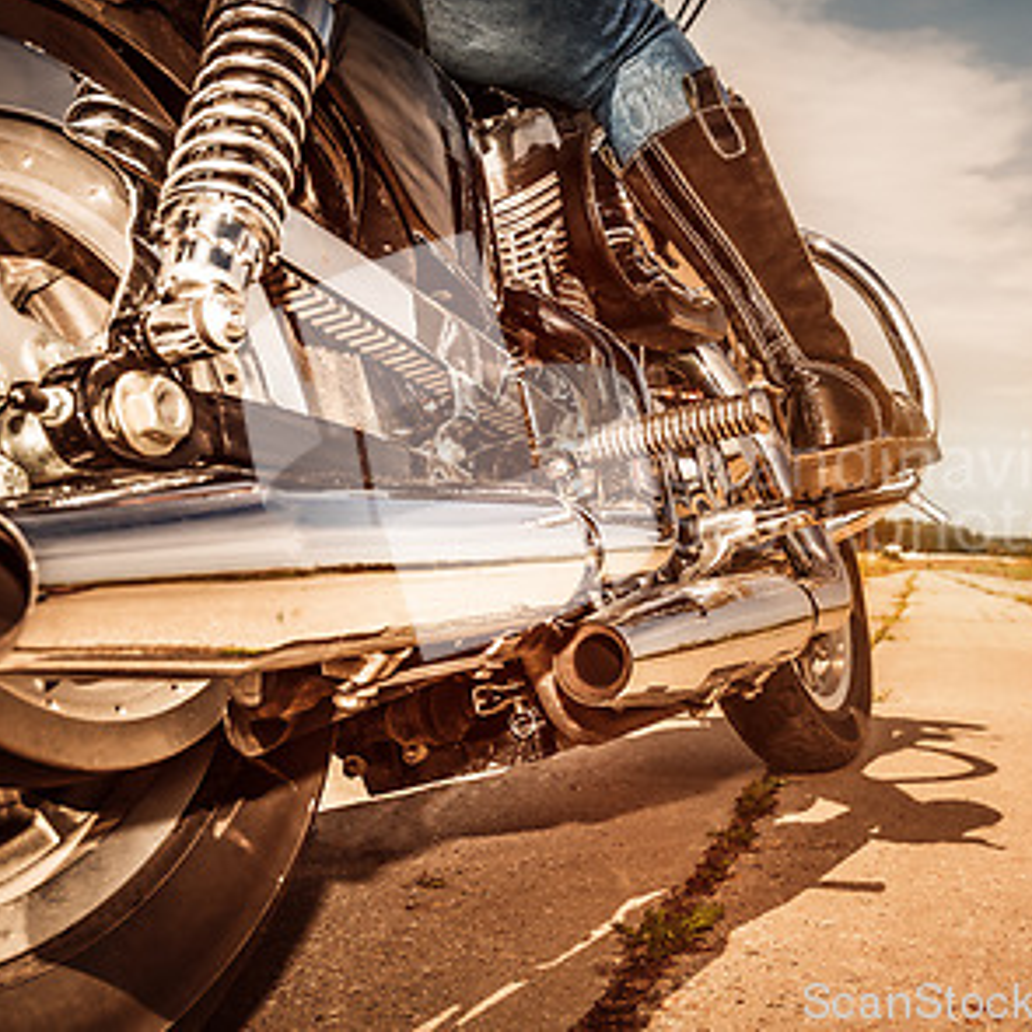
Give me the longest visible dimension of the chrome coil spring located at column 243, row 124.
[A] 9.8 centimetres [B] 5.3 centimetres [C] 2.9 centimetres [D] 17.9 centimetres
D
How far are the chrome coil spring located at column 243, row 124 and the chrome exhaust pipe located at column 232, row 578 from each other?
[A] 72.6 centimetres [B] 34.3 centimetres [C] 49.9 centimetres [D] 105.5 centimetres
B
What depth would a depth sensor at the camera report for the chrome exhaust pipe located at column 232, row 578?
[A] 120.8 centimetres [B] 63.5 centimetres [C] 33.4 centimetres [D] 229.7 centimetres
B
